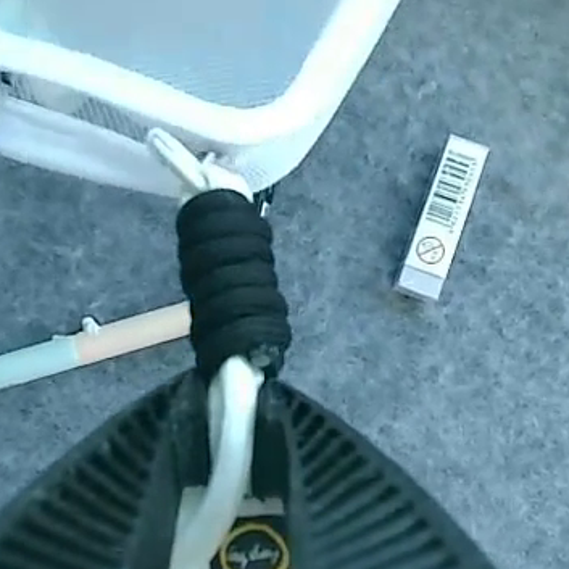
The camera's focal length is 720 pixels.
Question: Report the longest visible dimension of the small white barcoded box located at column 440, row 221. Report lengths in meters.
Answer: 0.061 m.

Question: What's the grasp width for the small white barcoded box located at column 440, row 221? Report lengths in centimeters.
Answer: 1.6 cm.

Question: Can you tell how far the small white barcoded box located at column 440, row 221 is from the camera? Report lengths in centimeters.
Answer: 26.3 cm.

